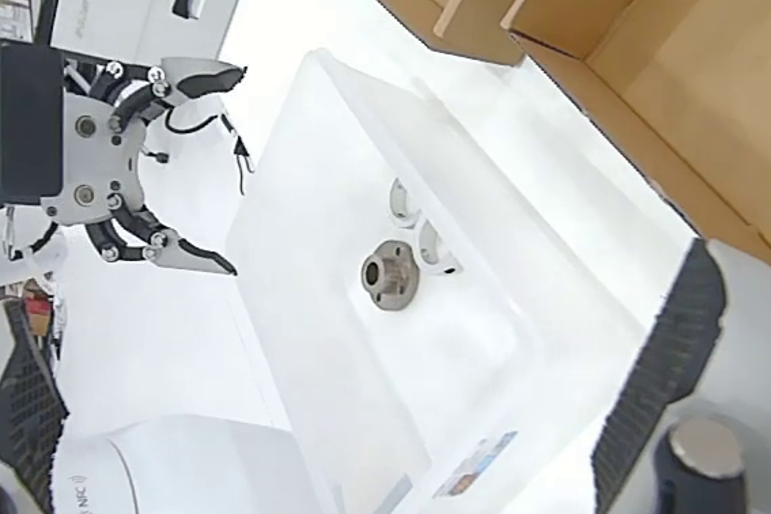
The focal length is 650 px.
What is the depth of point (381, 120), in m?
0.399
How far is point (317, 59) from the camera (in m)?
0.449
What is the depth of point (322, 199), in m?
0.553
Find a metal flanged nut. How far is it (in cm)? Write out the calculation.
Location: (392, 269)
Opposite edges: (390, 241), (390, 310)
Size in the image = 310 - 241 = 69 px
Actual size ≈ 5.3 cm
Depth = focal length × actual size / size in the image = 650 × 5.3 / 69 = 49.9 cm
